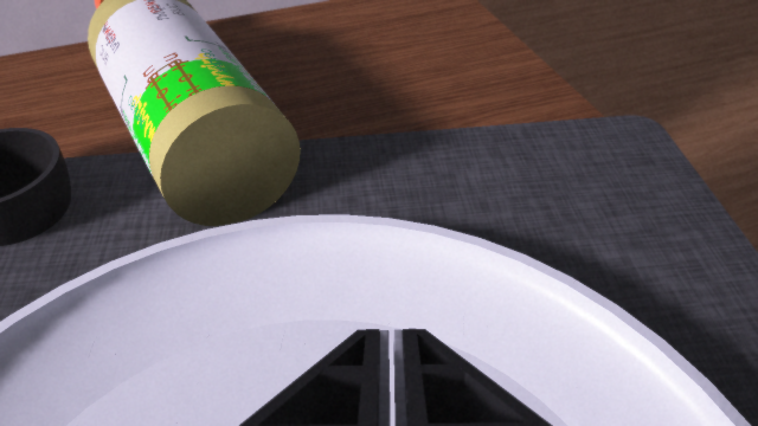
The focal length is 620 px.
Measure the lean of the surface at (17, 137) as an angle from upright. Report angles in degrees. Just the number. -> 2
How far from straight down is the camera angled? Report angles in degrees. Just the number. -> 46
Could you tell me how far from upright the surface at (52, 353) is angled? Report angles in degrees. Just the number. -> 68
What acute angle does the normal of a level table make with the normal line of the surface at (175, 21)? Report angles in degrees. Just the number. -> 15
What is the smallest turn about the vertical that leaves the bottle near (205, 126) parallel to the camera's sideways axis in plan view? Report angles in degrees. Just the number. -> 59
